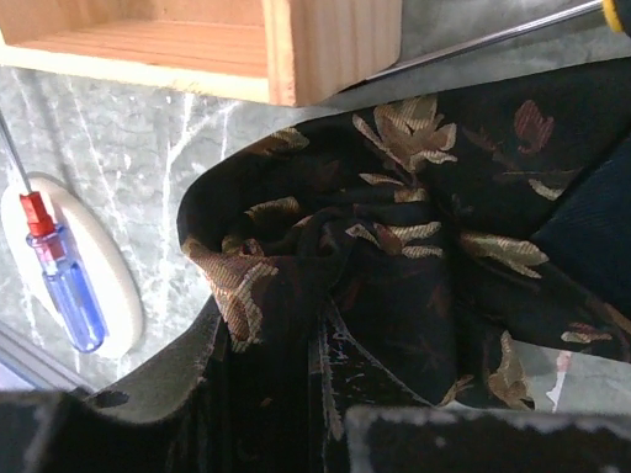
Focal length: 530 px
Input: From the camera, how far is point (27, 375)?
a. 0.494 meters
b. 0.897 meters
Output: a.
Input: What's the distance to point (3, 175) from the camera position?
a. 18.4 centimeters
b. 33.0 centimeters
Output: b.
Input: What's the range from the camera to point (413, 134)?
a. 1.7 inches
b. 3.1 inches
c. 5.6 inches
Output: c.
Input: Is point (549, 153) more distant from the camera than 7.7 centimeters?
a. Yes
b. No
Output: a.
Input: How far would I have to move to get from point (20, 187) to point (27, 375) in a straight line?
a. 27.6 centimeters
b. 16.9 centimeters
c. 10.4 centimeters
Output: a.
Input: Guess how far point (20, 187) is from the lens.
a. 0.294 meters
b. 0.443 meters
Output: a.
